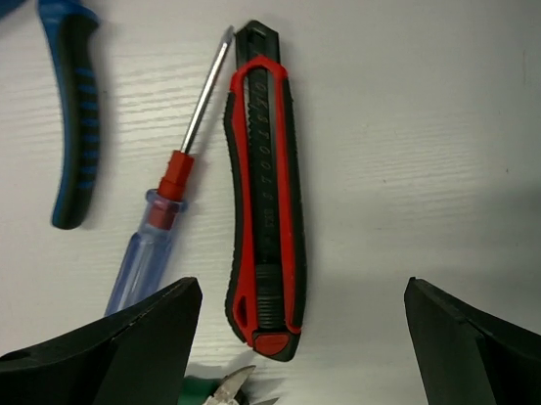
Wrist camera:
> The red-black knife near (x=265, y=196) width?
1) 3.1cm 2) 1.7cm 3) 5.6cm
1) 3.1cm
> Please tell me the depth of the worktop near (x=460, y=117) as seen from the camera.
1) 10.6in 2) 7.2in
2) 7.2in
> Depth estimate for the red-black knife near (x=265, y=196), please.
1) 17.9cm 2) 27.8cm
1) 17.9cm
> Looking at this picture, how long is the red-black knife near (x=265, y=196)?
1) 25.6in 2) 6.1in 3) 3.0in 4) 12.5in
2) 6.1in
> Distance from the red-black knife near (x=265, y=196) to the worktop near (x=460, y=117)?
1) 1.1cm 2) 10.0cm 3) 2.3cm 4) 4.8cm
2) 10.0cm
